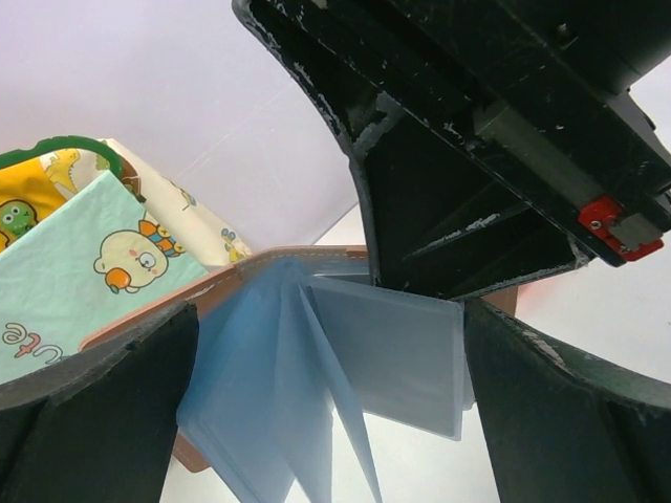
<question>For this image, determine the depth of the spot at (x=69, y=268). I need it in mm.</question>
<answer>Looking through the camera, the spot at (x=69, y=268) is about 453 millimetres away.</answer>
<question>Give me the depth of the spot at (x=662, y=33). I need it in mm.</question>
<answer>From the viewpoint of this photo, the spot at (x=662, y=33) is 72 millimetres away.</answer>
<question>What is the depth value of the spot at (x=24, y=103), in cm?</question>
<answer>The spot at (x=24, y=103) sits 58 centimetres from the camera.</answer>
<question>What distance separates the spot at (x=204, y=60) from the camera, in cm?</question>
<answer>The camera is separated from the spot at (x=204, y=60) by 67 centimetres.</answer>
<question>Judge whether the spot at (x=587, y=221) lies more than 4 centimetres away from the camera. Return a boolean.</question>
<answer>True</answer>
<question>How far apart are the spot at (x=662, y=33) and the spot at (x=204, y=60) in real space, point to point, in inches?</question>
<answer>The distance of the spot at (x=662, y=33) from the spot at (x=204, y=60) is about 27 inches.</answer>
